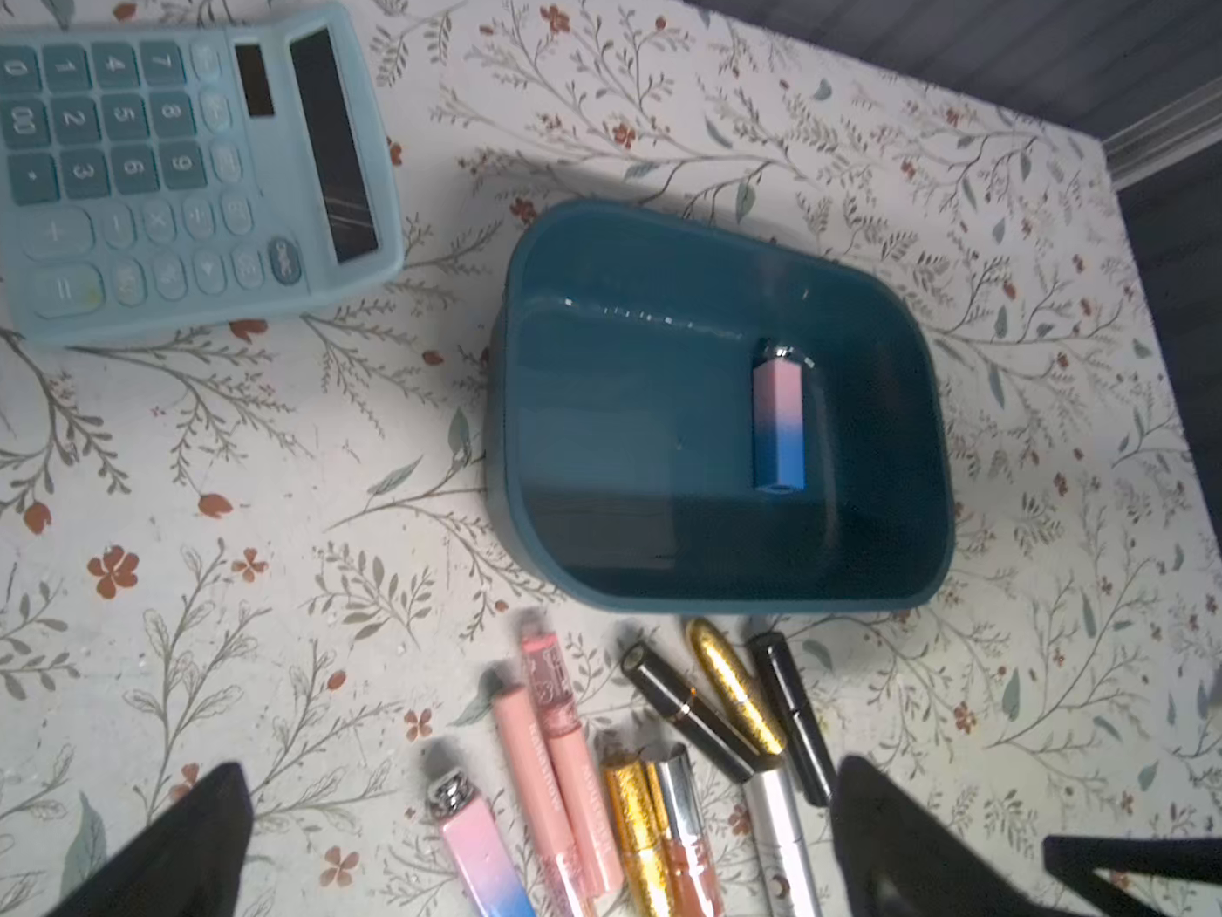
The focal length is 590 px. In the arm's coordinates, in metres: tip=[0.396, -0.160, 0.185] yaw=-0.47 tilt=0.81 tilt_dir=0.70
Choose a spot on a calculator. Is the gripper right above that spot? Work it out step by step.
Calculator: at (190, 181)
Where the gripper would land: (382, 688)
Gap right in the picture ≈ -0.090 m
Gap up in the picture ≈ 0.184 m
Picture right, in the arm's axes = (cos(yaw), sin(yaw)) = (cos(-0.47), sin(-0.47)) = (0.892, -0.453)
Picture up, in the arm's axes = (-sin(yaw), cos(yaw)) = (0.453, 0.892)
Move = gap right × picture right + gap up × picture up = -0.090 × (0.892, -0.453) + 0.184 × (0.453, 0.892) = (0.003, 0.205) m
Target = tip + move = (0.396, -0.160) + (0.003, 0.205) = (0.399, 0.045) m
Distance to move = √(0.003² + 0.205²) = 0.205 m
Lined up (within 0.02 m)? 0.205 ≥ 0.02, so no
